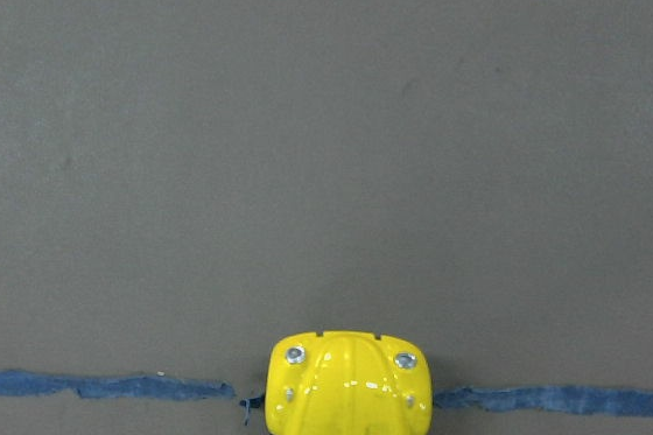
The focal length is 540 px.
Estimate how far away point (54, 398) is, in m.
0.194
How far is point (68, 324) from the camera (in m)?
0.196
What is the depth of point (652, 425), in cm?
18.0
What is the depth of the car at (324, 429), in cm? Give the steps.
True size ≈ 4.4 cm
Edge pixels: (268, 429), (428, 429)
Apparent size = 428 - 268 = 160 px
Depth = focal length × true size / apparent size = 540 × 4.4 / 160 = 14.8 cm
